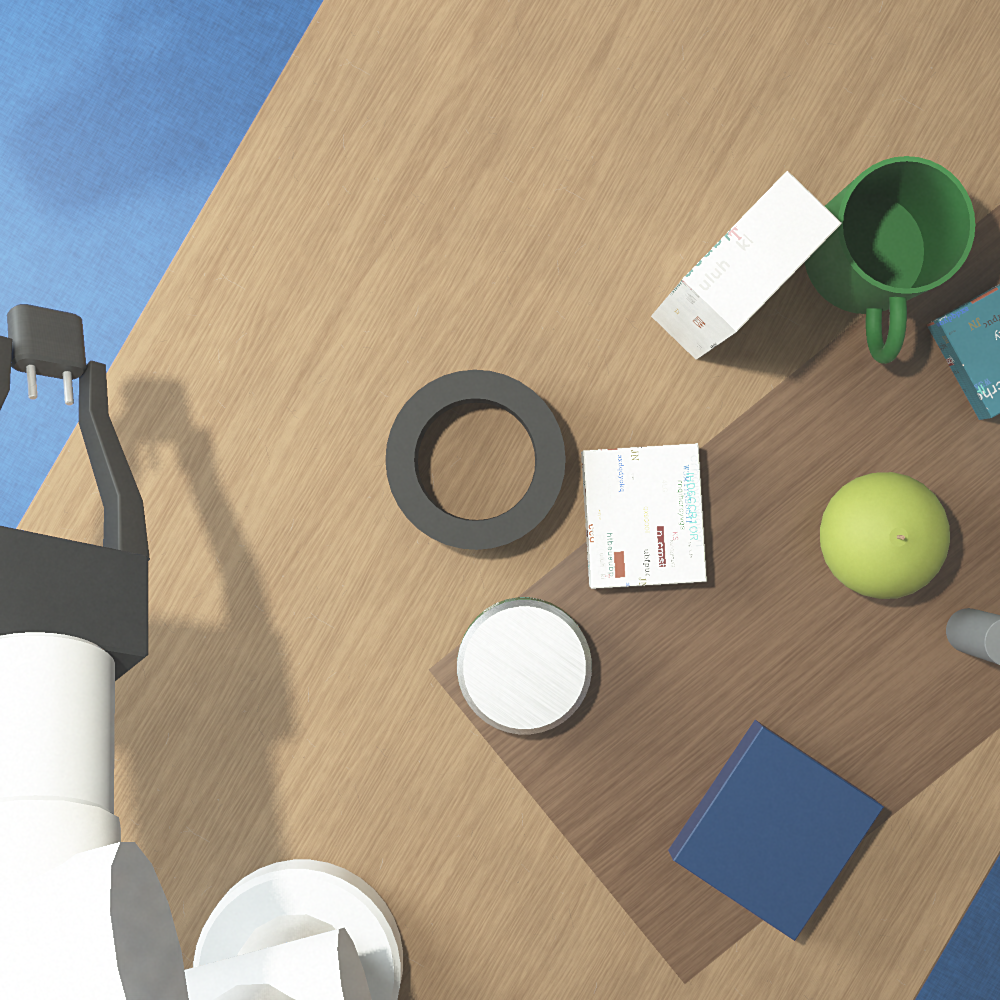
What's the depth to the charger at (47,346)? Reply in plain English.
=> The picture puts the charger at (47,346) at a depth of 32.0 in.
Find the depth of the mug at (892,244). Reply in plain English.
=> The camera is separated from the mug at (892,244) by 41.7 in.
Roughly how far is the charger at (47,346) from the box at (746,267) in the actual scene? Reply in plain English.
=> The estimated distance from the box at (746,267) to the charger at (47,346) is 14.4 in.
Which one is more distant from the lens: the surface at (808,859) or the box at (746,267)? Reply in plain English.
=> Of the surface at (808,859) and the box at (746,267), the more distant from the viewpoint is the surface at (808,859).
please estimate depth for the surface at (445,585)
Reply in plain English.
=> The distance from the camera to the surface at (445,585) is 41.9 in.
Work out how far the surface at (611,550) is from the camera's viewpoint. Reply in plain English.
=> The picture puts the surface at (611,550) at a depth of 40.7 in.
